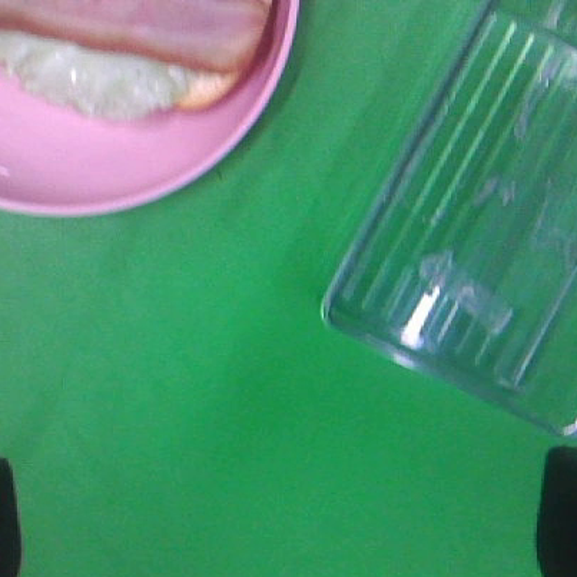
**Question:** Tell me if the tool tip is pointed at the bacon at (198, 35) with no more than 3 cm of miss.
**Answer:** Nope.

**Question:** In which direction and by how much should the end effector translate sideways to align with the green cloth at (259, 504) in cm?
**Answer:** Left 0.3 cm.

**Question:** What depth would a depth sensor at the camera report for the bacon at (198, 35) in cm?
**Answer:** 30.6 cm.

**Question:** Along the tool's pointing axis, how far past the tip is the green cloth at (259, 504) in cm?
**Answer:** 20.9 cm.

